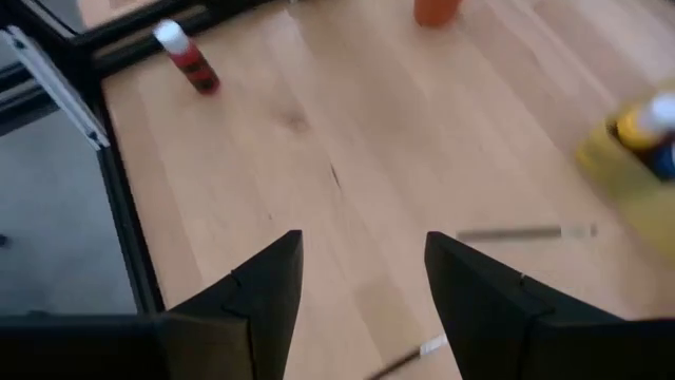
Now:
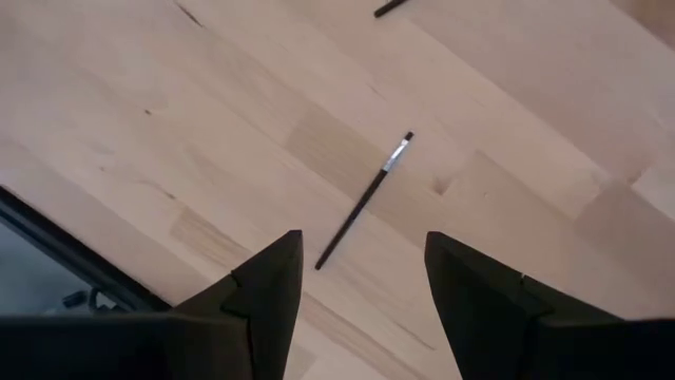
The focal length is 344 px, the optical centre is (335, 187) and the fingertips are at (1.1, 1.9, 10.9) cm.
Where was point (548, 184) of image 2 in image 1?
out of view
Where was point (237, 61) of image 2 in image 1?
[350, 221]
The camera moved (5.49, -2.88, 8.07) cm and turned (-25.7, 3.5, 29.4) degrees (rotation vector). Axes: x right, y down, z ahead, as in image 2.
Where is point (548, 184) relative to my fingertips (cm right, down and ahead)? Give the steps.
Match in image 1: out of view, so can't triangulate
Depth by eye ≈ 27.7 cm
Right of the camera ≈ 17.4 cm
Down from the camera ≈ -0.3 cm
Offset = (right, down, depth) − fingertips = (17.4, -0.3, 27.7) − (1.1, 1.9, 10.9) = (16.3, -2.2, 16.8) cm
Is that point where the fingertips would close? no
